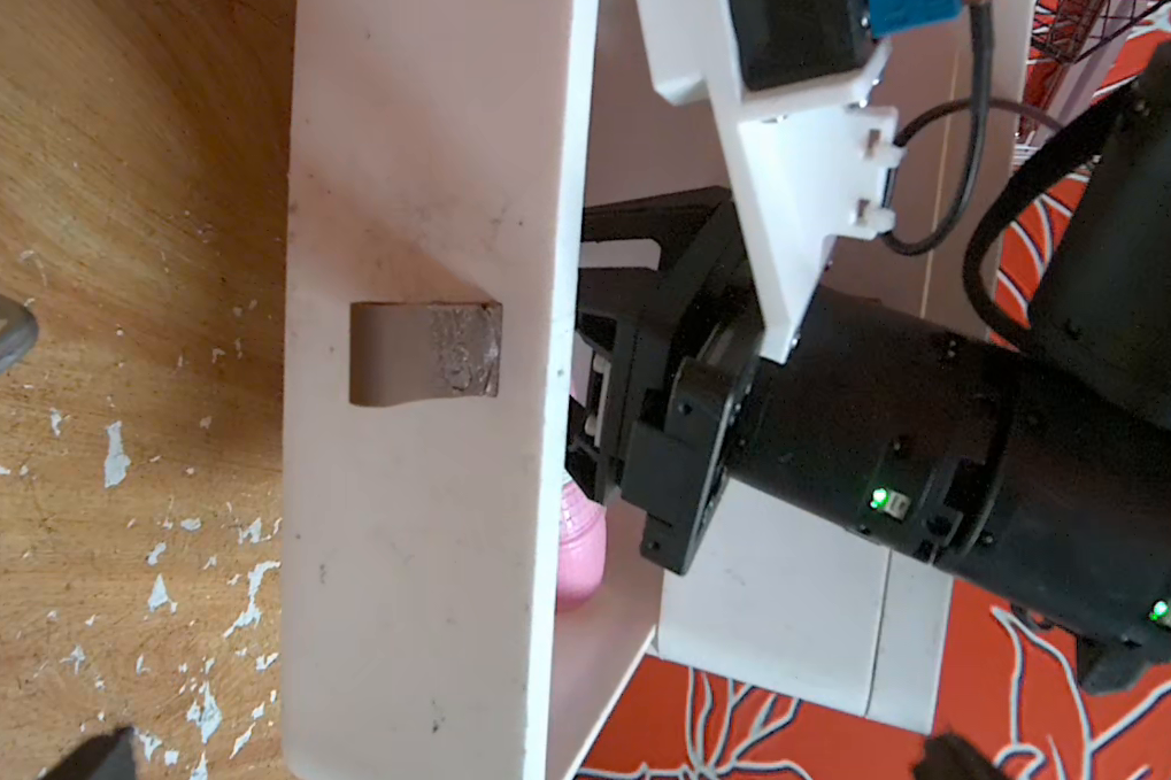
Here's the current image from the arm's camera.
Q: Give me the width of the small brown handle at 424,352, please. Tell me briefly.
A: 1.9cm
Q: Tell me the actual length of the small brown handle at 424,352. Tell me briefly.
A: It measures roughly 3.1cm.
